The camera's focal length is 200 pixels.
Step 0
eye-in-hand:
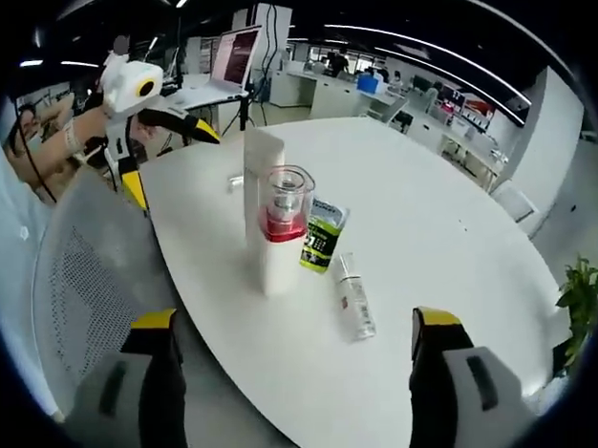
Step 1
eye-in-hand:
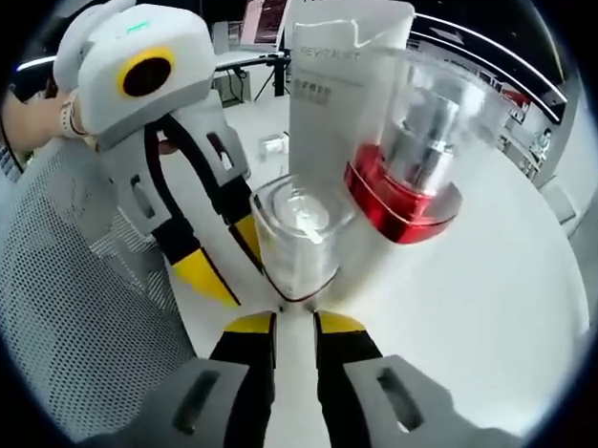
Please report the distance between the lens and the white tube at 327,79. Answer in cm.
6.4 cm
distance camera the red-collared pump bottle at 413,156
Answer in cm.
4.5 cm
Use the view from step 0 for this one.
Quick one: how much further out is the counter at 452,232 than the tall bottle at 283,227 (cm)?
23.5 cm
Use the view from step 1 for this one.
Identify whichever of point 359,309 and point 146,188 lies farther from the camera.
Point 359,309
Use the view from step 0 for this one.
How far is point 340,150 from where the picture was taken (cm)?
58.2 cm
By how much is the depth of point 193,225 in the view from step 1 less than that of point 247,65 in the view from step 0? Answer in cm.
24.8 cm
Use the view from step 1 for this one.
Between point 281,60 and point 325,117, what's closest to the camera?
Point 325,117
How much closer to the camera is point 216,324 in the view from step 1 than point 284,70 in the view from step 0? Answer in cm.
265.3 cm
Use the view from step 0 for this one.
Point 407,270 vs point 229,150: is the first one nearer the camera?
Yes
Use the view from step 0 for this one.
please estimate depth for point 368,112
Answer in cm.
224.8 cm
